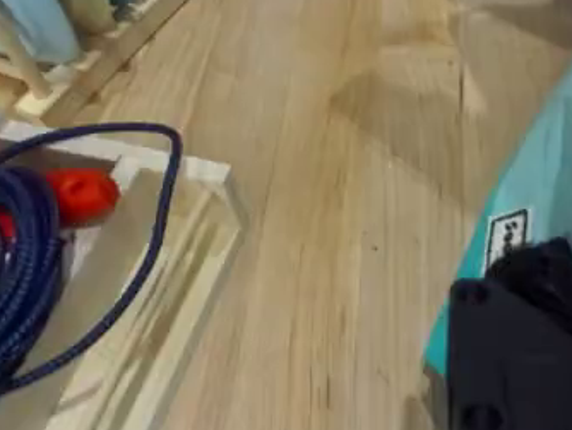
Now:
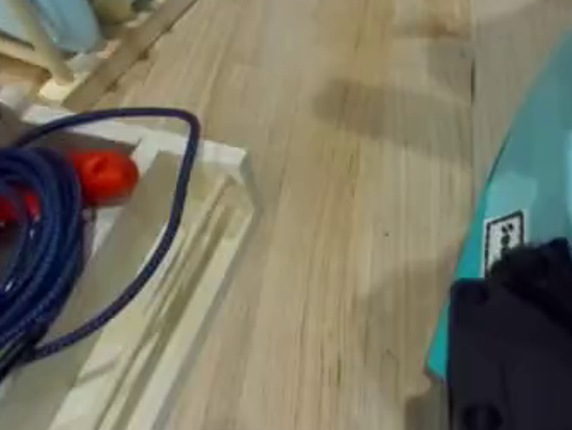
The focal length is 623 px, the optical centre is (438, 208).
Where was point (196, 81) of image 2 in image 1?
[179, 92]
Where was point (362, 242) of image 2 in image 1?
[351, 256]
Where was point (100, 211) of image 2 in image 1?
[79, 231]
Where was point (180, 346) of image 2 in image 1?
[165, 369]
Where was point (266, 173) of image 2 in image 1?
[251, 188]
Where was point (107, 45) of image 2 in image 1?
[86, 56]
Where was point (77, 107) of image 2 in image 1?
[56, 121]
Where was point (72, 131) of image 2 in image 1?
[50, 148]
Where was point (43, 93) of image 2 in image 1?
[21, 107]
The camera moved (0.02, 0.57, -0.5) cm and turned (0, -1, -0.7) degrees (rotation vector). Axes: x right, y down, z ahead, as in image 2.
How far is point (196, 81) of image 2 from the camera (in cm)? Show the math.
Match in image 1: (179, 92)
Lens distortion: small
Without the rotation = (179, 92) rotated by (0, 1, 0.7) degrees = (193, 90)
Shift in y = 90 - 81 = 9 px, too small to triangulate
Estimated depth ~ 33.1 cm
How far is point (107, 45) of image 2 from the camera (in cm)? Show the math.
Match in image 1: (86, 56)
Lens distortion: small
Without the rotation = (86, 56) rotated by (0, 1, 0.7) degrees = (102, 53)
Shift in y = 53 - 45 = 8 px, too small to triangulate
Estimated depth ~ 31.9 cm
